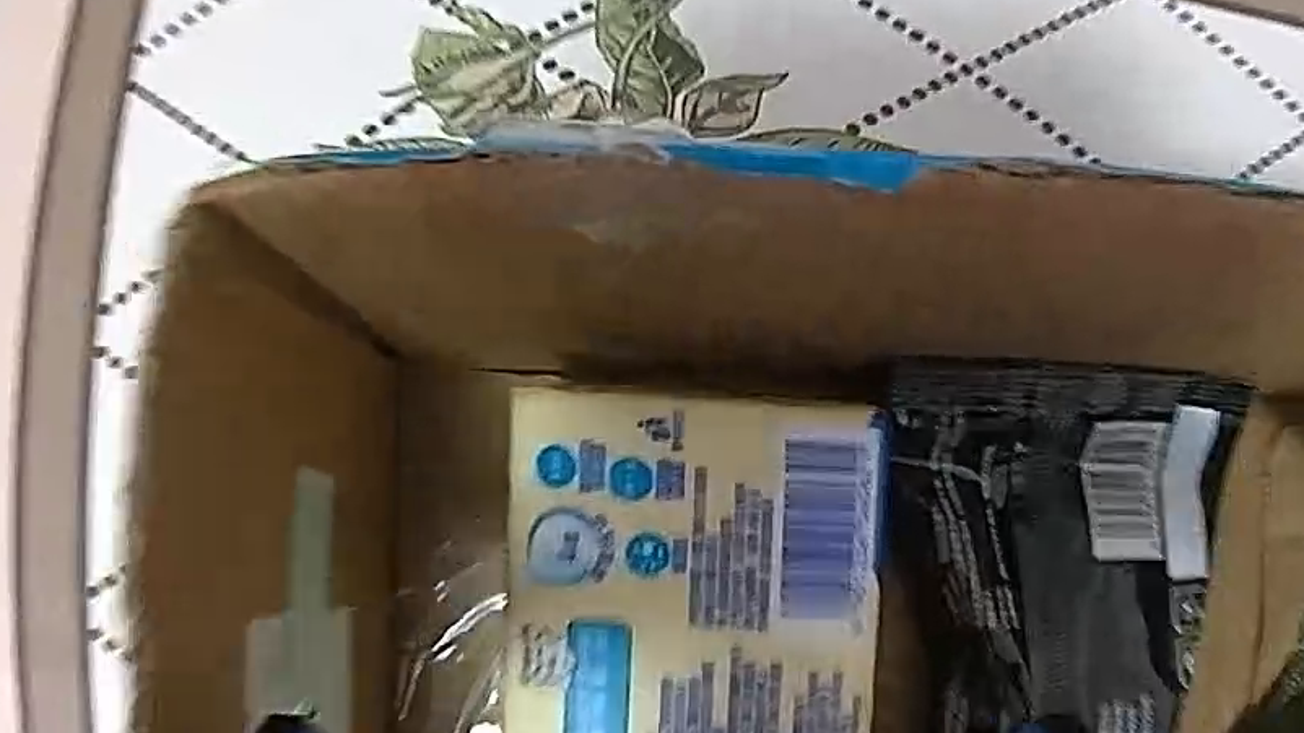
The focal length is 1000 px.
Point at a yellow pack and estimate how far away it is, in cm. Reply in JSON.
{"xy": [693, 663], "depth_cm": 14.8}
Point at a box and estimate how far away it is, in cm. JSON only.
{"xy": [270, 517], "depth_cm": 13.1}
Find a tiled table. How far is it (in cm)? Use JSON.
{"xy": [821, 30], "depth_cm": 20.7}
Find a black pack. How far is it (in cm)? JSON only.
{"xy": [1049, 579], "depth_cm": 17.8}
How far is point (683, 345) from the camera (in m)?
0.17
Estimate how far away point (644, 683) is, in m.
0.15
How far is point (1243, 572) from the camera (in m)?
0.20
